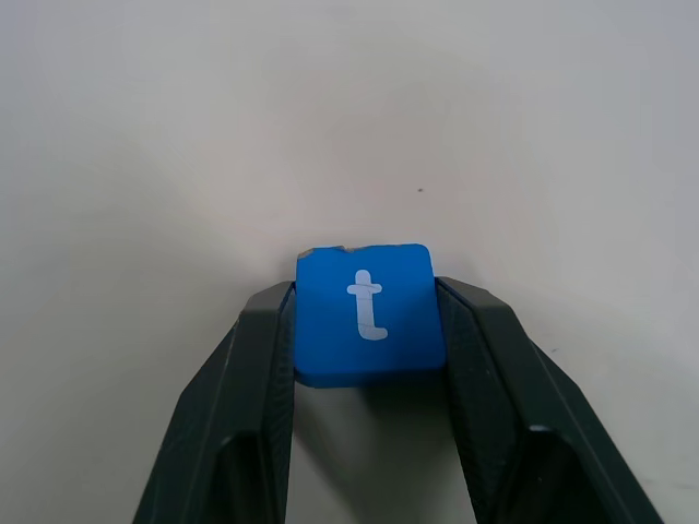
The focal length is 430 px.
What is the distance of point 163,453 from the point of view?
57mm

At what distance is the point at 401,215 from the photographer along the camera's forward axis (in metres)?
0.121

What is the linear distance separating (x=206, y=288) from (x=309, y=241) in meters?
0.030

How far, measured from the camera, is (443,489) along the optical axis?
85 millimetres

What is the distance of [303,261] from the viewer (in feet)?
0.331

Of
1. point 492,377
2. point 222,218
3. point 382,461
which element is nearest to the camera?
point 492,377

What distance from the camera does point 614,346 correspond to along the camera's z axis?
97mm

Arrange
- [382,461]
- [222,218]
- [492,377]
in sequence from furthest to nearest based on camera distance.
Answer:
1. [222,218]
2. [382,461]
3. [492,377]

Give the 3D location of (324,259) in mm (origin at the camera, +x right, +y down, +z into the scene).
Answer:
(-4, -1, 101)

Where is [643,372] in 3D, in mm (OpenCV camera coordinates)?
(66, 24, 93)

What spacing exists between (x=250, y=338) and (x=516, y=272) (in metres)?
0.070

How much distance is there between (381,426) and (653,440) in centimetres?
5.5

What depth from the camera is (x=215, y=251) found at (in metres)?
0.119

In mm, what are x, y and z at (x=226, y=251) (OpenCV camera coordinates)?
(-32, -3, 119)

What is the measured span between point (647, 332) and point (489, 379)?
58 mm

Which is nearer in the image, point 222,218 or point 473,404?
point 473,404

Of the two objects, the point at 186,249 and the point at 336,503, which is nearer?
the point at 336,503

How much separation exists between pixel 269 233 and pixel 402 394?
56 mm

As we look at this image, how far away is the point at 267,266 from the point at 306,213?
0.020 meters

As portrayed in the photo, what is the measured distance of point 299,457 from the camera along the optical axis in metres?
0.090

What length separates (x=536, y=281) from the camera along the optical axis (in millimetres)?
106

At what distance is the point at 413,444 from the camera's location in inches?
3.56
